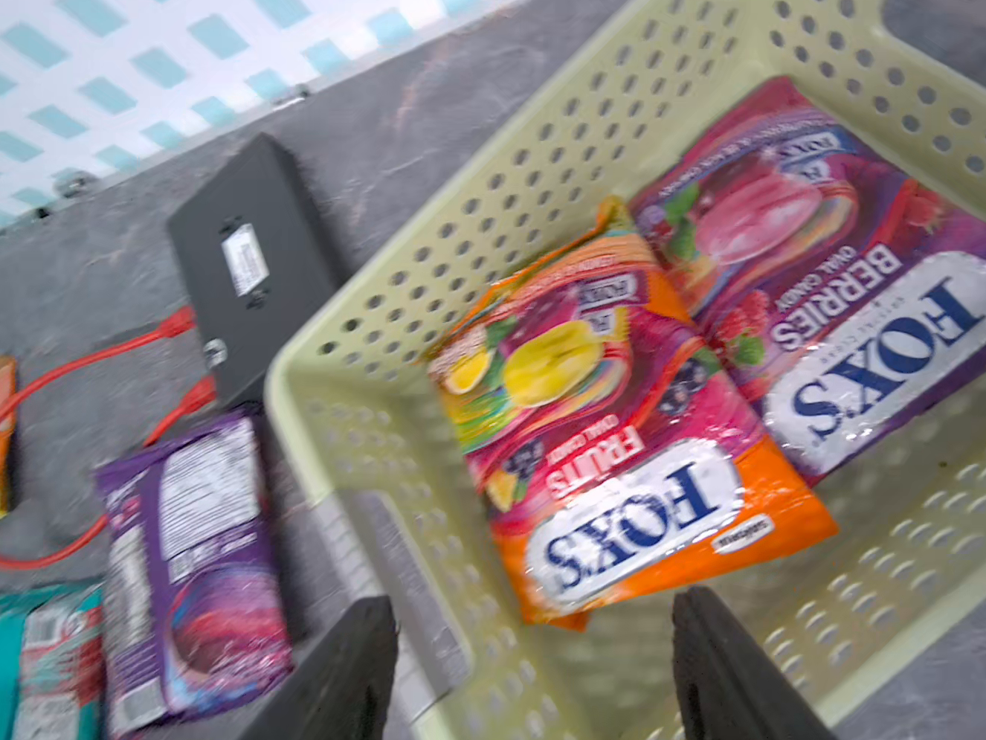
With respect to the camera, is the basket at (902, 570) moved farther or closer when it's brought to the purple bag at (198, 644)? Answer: farther
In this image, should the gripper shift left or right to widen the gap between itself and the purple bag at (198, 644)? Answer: right
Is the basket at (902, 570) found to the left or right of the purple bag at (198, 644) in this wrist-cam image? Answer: right
